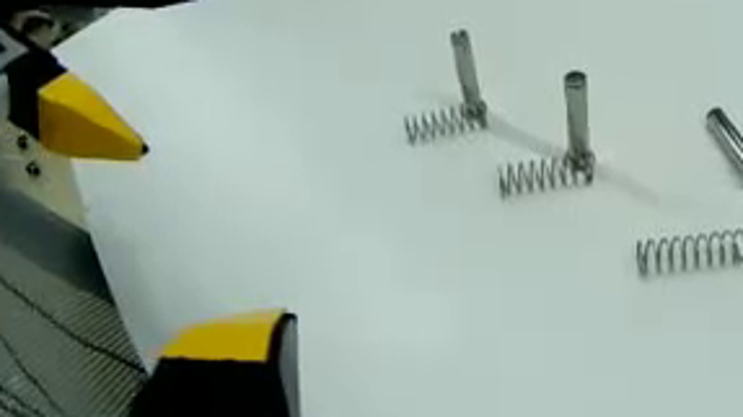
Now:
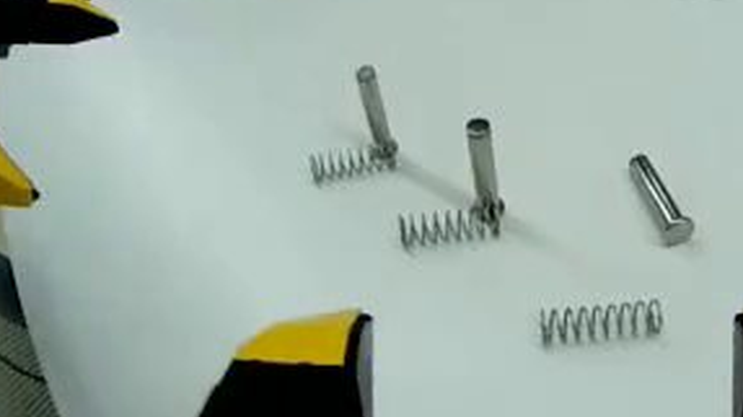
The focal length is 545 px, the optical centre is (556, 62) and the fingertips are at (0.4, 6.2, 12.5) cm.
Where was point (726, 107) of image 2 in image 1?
out of view
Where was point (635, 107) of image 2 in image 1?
[707, 67]
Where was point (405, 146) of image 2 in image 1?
[493, 106]
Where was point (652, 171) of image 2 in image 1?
[728, 122]
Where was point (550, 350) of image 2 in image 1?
[645, 278]
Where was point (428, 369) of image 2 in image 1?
[526, 300]
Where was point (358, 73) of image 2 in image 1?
[453, 36]
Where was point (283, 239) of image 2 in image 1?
[383, 197]
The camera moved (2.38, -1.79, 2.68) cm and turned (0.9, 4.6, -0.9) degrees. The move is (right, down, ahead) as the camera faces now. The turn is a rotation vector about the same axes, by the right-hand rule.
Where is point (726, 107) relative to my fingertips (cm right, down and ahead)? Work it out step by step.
Same point in image 1: out of view, so can't triangulate
Estimated depth: about 35.1 cm
Right of the camera: about 11.4 cm
Down from the camera: about 3.0 cm
From the fingertips = (right, down, depth) - fingertips = (11.4, 3.0, 35.1) - (0.4, 6.2, 12.5) = (11.0, -3.2, 22.6) cm
Between the fingers? no
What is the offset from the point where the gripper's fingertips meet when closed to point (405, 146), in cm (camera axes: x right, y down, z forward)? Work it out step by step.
Same point in image 1: (493, 106)
Lens distortion: too large to triangulate
Estimated depth: about 32.4 cm
Right of the camera: about -9.3 cm
Down from the camera: about 5.2 cm
From the fingertips = (right, down, depth) - fingertips = (-9.3, 5.2, 32.4) - (0.4, 6.2, 12.5) = (-9.7, -1.0, 19.9) cm
Between the fingers? no
